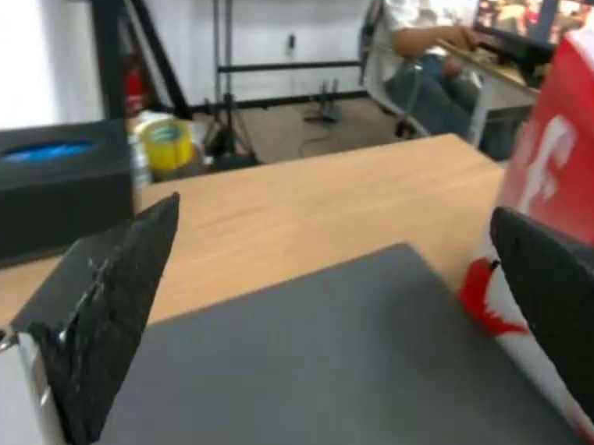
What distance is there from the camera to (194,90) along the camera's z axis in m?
2.897

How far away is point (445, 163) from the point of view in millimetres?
878

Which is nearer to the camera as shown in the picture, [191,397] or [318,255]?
[191,397]

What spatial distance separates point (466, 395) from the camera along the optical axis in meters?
0.446

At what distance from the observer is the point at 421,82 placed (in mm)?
1951

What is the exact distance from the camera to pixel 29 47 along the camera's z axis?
0.525 m

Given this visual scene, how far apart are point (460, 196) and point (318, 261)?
368mm

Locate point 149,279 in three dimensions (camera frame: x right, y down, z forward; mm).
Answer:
(-42, 12, 108)

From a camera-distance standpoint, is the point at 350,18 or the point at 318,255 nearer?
the point at 318,255

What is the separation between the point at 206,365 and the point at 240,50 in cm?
273.3

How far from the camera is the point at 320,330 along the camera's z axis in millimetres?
491

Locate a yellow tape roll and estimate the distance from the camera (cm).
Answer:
(164, 143), 92.2 cm

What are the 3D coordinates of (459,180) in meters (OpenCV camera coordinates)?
(0.356, -0.070, 0.823)

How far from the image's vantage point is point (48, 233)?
0.491 m

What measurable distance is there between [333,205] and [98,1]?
1.566 ft

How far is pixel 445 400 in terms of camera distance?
0.438 metres

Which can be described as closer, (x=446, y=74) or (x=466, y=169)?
(x=466, y=169)

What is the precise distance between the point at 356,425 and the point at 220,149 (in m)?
2.120

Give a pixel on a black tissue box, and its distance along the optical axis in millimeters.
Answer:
[39,189], 469 millimeters
